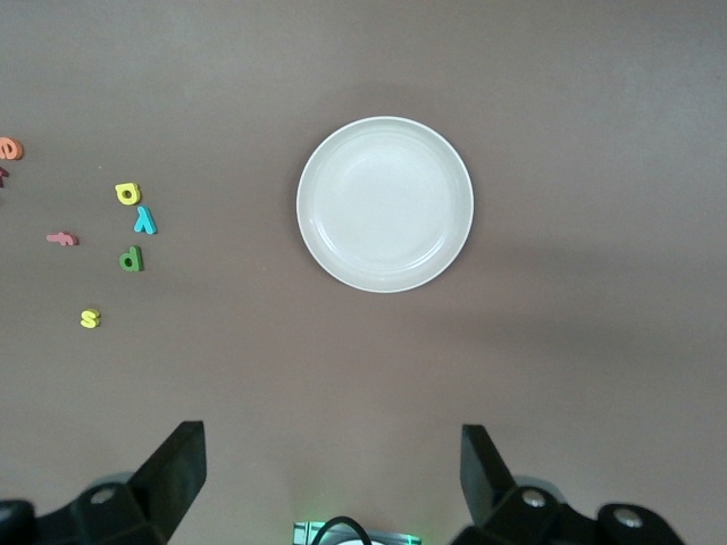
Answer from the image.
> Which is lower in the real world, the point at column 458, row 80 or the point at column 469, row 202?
The point at column 458, row 80.
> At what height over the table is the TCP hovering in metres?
About 0.383 meters.
